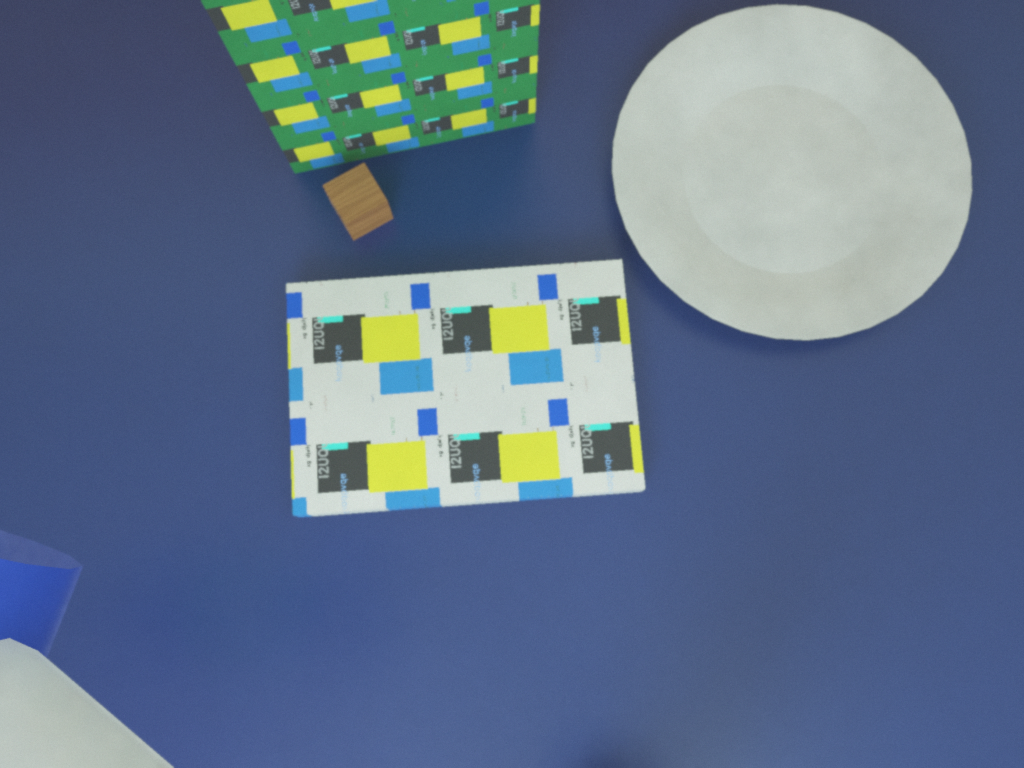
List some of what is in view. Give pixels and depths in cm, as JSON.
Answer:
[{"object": "book", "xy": [461, 389], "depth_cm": 68.2}]

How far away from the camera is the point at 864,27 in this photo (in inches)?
28.90

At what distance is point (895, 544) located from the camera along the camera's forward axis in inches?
26.74

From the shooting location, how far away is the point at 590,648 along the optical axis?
66.6 cm

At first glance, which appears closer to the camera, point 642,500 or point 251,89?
point 251,89

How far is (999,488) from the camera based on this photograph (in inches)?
27.04

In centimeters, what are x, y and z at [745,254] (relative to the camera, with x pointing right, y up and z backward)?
(17.5, 9.7, -71.9)

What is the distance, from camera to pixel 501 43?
24.60 inches

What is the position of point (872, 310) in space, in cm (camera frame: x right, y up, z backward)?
(26.0, 5.3, -69.2)

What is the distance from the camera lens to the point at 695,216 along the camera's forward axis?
2.378ft

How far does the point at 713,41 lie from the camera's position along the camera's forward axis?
0.738 m

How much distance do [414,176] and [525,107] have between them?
0.099m

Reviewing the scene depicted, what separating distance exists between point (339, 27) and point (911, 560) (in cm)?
52.1

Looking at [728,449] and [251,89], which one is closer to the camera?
[251,89]

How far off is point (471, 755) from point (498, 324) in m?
0.298

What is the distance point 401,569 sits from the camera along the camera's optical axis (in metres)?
0.677

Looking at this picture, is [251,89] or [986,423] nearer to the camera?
[251,89]

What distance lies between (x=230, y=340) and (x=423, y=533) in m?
0.203
